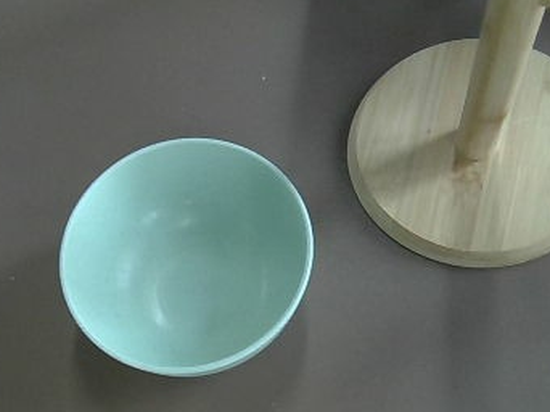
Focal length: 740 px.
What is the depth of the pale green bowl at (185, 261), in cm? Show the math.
Actual size: about 13.3 cm
Edges: (71, 217), (301, 294)
Size in pixels = sqrt((301 - 71)^2 + (294 - 217)^2) = 243 px
Depth = focal length * actual size / size in pixels = 740 * 13.3 / 243 = 40.5 cm
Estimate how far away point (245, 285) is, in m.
0.43
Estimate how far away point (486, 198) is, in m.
0.42
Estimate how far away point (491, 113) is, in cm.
39.0
